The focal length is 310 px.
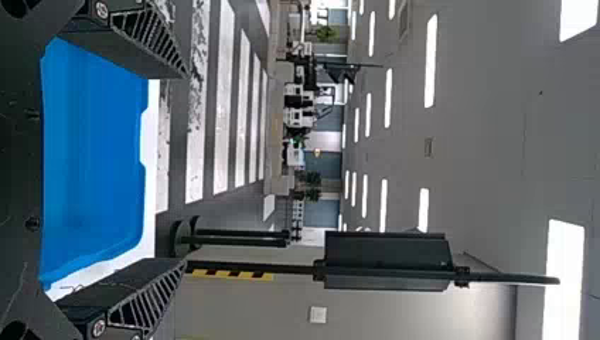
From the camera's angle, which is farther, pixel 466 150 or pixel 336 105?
pixel 336 105

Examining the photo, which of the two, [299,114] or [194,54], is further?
[299,114]

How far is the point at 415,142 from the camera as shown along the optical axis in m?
4.901

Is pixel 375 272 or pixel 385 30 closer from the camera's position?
pixel 375 272

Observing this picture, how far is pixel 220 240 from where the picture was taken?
8.189 ft

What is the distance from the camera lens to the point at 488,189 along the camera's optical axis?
281.9 centimetres

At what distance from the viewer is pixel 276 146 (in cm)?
738.0

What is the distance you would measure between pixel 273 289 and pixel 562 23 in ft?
9.219

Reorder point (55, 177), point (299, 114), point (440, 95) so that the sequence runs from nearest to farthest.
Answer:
point (55, 177) → point (440, 95) → point (299, 114)

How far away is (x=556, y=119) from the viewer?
204.8 cm

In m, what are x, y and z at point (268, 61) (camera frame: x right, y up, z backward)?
(-0.685, 2.284, -6.508)

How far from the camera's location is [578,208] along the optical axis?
1849mm

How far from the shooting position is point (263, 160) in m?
6.697

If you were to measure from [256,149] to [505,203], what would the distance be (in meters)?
4.134

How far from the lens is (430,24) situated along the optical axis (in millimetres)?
4430

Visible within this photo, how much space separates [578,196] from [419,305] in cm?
130.4

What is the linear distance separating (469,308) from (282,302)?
1.473 meters

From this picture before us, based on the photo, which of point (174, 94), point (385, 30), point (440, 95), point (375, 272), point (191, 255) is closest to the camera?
point (375, 272)

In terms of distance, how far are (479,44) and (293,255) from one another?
2813mm

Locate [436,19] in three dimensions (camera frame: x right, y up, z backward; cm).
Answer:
(190.9, 210.2, -426.0)

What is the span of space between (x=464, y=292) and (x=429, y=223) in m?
1.844

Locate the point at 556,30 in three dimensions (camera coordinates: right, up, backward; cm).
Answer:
(177.8, 96.1, -210.5)

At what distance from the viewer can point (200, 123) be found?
2.887m
